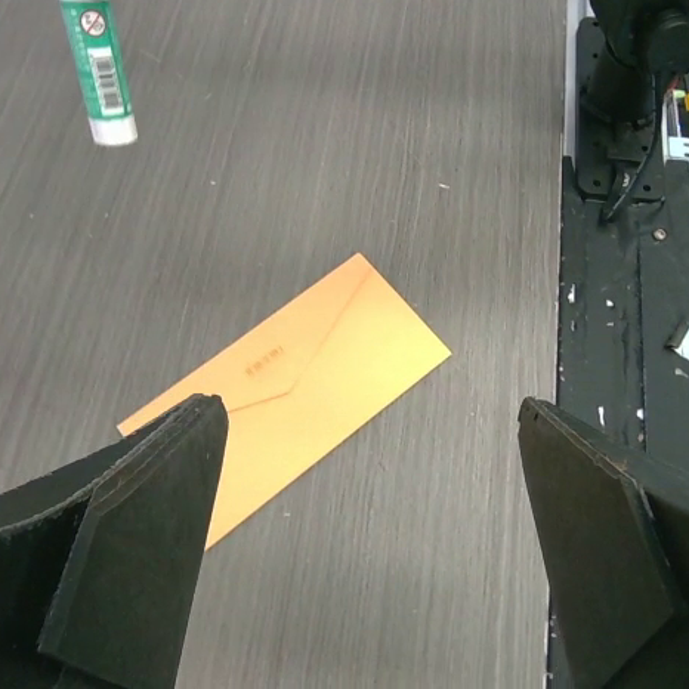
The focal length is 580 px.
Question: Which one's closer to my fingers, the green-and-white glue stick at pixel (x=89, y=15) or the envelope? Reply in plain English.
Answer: The nearer one: the green-and-white glue stick.

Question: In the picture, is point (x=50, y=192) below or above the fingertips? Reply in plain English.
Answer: Point (x=50, y=192) appears above the fingertips in the picture.

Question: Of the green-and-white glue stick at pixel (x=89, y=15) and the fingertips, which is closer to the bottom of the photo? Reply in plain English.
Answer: The fingertips are closer to the bottom edge than the green-and-white glue stick at pixel (x=89, y=15).

